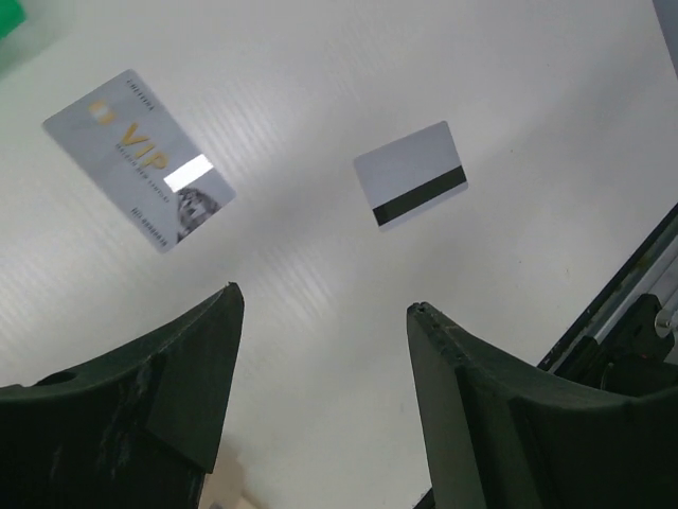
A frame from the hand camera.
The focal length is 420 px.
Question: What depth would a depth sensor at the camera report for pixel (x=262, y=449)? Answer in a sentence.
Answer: Pixel (x=262, y=449) has a depth from the camera of 253mm.

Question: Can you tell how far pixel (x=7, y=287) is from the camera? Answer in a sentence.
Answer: Pixel (x=7, y=287) sits 197mm from the camera.

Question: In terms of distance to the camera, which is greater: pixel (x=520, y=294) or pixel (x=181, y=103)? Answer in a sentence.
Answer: Between pixel (x=520, y=294) and pixel (x=181, y=103), the object deeper in the scene is pixel (x=520, y=294).

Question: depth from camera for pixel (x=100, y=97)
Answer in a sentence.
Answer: The camera is separated from pixel (x=100, y=97) by 211mm.

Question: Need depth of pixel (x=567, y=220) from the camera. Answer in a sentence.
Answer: In camera coordinates, pixel (x=567, y=220) has a depth of 365mm.

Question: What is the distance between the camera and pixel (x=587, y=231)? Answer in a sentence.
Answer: The estimated depth of pixel (x=587, y=231) from the camera is 377mm.

